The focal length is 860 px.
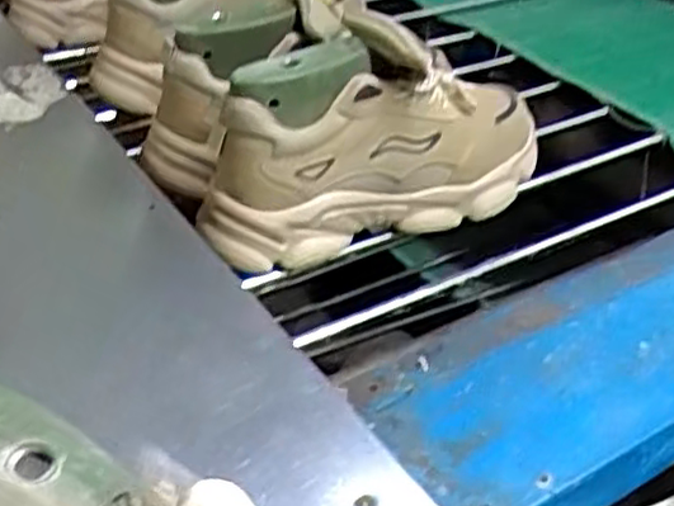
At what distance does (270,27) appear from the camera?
65.3cm

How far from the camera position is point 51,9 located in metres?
0.943

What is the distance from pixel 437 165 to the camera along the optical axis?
0.647 metres

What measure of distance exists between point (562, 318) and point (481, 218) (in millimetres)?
151

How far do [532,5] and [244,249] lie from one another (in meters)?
0.578

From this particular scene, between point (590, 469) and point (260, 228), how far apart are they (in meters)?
0.287

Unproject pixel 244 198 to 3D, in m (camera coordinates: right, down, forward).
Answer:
(-0.069, -0.041, 0.639)

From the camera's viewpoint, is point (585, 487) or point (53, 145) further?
point (53, 145)

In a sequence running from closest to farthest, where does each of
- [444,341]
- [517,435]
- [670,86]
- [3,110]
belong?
[517,435], [444,341], [3,110], [670,86]

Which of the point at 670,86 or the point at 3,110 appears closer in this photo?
the point at 3,110

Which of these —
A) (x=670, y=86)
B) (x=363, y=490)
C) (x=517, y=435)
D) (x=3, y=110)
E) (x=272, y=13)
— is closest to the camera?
(x=363, y=490)

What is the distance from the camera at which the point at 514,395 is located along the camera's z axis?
19.34 inches

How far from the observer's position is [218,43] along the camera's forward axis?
0.688 meters

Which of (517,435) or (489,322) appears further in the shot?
(489,322)

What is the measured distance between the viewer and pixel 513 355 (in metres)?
0.517

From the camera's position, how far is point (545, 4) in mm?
1029

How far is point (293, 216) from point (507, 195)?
7.04 inches

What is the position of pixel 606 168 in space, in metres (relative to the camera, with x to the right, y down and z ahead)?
(0.248, -0.078, 0.793)

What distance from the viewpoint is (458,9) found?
997mm

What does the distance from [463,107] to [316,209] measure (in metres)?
0.160

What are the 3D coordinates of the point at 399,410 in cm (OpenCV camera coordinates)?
(3.5, 8.9, 48.1)

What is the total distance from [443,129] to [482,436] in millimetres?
272

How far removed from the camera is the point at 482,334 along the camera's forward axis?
53.9cm
